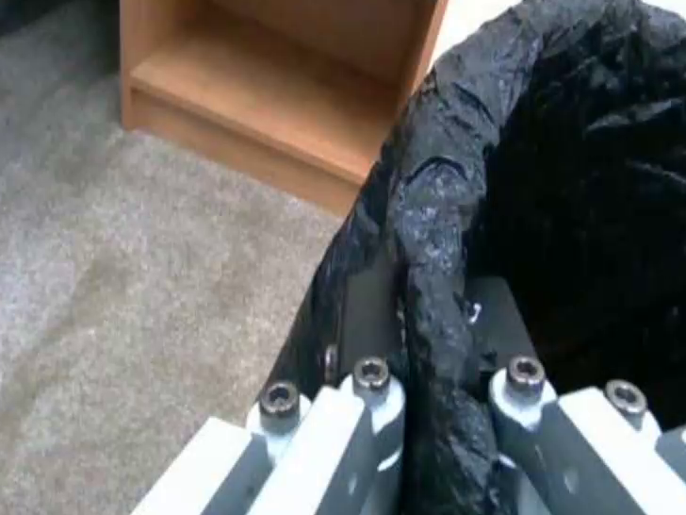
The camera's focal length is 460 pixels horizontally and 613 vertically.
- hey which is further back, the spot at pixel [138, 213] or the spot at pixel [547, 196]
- the spot at pixel [138, 213]
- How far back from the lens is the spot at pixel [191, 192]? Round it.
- approx. 65 cm
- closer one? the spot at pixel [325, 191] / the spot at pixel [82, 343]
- the spot at pixel [82, 343]
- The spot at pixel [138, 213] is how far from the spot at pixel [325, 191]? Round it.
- approx. 25 cm
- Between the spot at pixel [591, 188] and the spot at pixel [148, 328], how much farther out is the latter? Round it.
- approx. 31 cm
